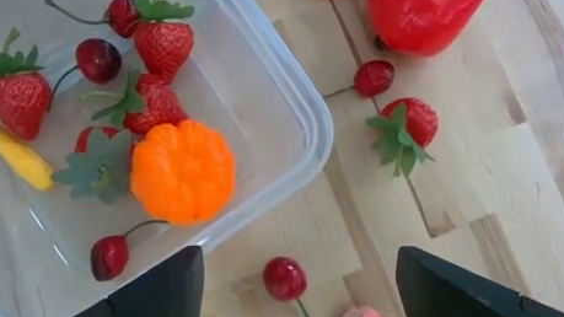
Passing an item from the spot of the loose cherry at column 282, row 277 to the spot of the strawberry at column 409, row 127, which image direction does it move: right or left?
Right.
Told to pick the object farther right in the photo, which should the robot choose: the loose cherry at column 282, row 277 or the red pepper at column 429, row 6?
The red pepper.
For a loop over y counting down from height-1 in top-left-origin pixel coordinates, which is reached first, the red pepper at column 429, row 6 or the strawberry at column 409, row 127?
The strawberry.
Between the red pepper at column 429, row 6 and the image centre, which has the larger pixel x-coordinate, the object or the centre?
The object.
